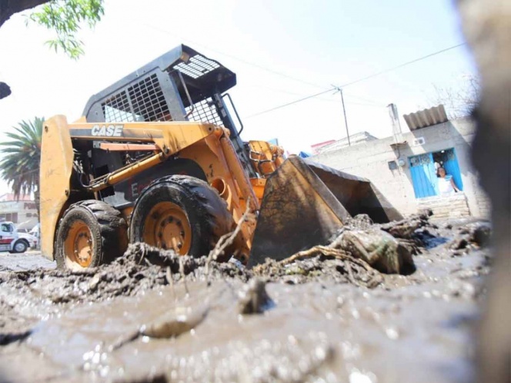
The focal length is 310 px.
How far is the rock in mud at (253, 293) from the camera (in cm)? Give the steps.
Opposite edges: (256, 277), (256, 314)
Physical size: about 17.6 cm
Size in the image = 314 - 277 = 37 px
Distance from the camera = focal length * physical size / size in the image = 310 * 17.6 / 37 = 147.5 cm
